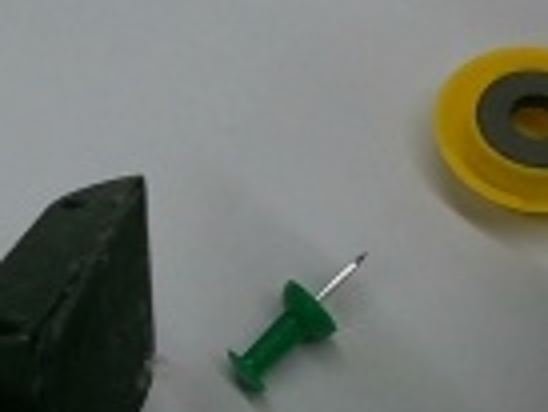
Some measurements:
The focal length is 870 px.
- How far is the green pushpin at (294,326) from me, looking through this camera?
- 4in
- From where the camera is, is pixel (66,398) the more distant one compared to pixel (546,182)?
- no
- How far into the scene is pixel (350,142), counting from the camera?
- 5in
